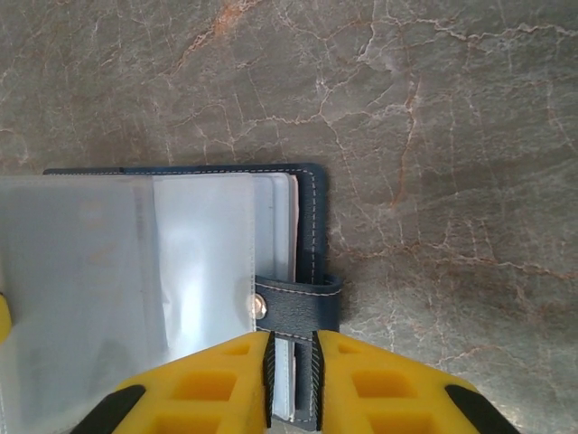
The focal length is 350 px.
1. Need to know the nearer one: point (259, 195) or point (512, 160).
Point (512, 160).
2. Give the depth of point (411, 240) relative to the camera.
Roughly 12 cm.
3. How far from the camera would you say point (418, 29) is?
Roughly 12 cm.
